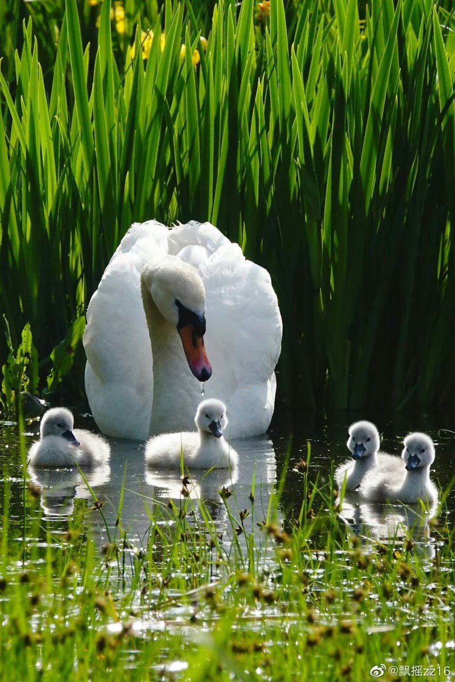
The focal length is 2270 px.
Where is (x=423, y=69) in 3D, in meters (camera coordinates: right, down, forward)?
(1.11, -1.54, 12.85)

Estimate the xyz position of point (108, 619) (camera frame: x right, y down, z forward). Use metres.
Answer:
(-0.32, 0.75, 6.09)

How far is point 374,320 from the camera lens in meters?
13.7

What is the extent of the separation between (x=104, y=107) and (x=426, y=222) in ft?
6.80

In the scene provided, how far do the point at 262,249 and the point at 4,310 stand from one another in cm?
170

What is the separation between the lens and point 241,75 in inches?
534

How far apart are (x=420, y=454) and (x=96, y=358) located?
11.2ft

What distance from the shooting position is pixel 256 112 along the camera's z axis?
13375 mm

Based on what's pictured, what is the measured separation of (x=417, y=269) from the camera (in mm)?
13711

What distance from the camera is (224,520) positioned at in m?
9.38

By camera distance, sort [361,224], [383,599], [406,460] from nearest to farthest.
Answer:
[383,599], [406,460], [361,224]

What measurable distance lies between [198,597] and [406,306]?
678 cm

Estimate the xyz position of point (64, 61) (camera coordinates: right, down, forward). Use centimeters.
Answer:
(-104, -179, 1451)

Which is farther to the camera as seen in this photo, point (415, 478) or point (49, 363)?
point (49, 363)

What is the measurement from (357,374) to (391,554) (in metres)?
6.57

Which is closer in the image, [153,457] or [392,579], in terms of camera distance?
[392,579]

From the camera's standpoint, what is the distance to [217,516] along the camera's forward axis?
958 cm

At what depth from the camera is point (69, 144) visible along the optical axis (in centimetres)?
1395

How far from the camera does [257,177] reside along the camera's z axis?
1361 centimetres

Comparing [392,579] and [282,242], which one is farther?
[282,242]

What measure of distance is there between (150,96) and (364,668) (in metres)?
8.40

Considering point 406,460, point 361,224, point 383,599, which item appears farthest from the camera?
point 361,224

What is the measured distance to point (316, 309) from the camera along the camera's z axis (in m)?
13.8
